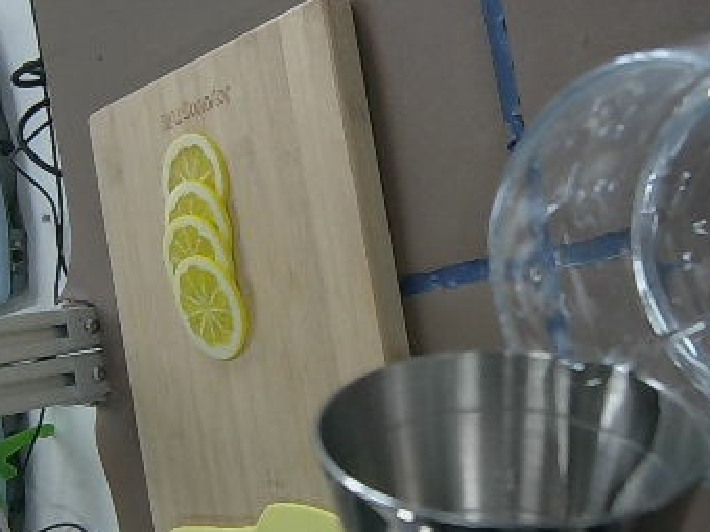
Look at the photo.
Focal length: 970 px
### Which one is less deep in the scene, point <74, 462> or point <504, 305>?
point <504, 305>

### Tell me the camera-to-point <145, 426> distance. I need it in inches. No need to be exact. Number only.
24

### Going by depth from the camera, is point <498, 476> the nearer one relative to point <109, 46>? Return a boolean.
True

